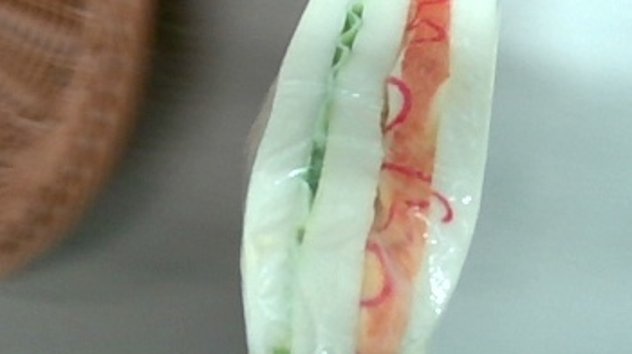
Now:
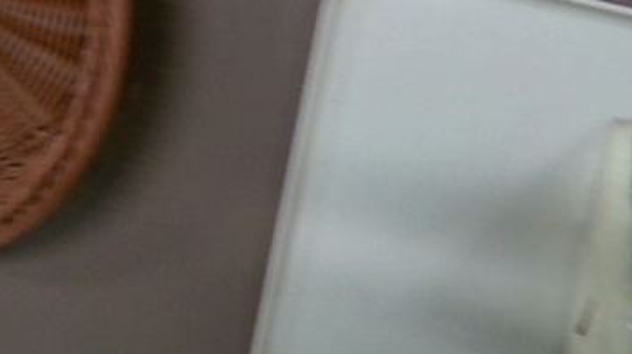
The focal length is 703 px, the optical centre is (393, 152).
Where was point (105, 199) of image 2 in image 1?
[122, 197]
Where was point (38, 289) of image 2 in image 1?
[45, 310]
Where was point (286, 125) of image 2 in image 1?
hidden
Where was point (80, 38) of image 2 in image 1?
out of view
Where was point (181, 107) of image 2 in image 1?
[214, 76]
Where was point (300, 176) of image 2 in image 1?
hidden
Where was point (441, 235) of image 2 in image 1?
[558, 216]
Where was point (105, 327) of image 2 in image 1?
[136, 348]
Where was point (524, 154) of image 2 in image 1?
out of view
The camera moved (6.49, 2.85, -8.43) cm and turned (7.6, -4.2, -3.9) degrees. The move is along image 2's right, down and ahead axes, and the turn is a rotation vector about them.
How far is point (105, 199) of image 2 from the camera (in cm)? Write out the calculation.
Same point in image 1: (122, 197)
Lens distortion: small
Without the rotation = (122, 197) rotated by (-7.6, 4.2, 3.9) degrees = (170, 273)
Shift in y = 273 - 199 = 74 px
Pixels from centre = 273 - 152 = 121 px
Depth = (focal length × move down - pixels from centre × move ahead) / shift = (703 × 2.85 - 121 × (-8.43)) / 74 = (2003.55 - (-1020.03)) / 74 = 3023.58 / 74 = 40.9 cm
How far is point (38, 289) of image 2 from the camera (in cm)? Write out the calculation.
Same point in image 1: (45, 310)
Lens distortion: small
Without the rotation = (45, 310) rotated by (-7.6, 4.2, 3.9) degrees = (83, 381)
Shift in y = 381 - 289 = 92 px
Pixels from centre = 381 - 152 = 229 px
Depth = (focal length × move down - pixels from centre × move ahead) / shift = (703 × 2.85 - 229 × (-8.43)) / 92 = (2003.55 - (-1930.47)) / 92 = 3934.02 / 92 = 42.8 cm
